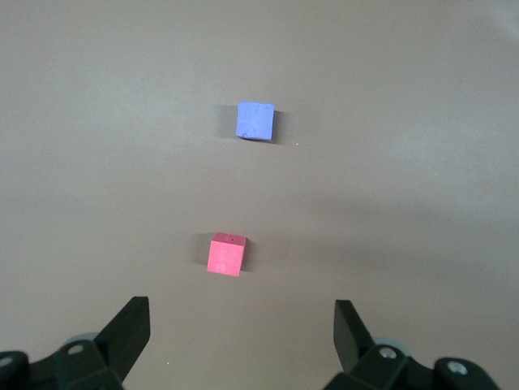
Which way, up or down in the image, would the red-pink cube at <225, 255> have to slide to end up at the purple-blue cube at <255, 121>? Up
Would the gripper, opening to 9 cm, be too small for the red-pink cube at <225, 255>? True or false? False
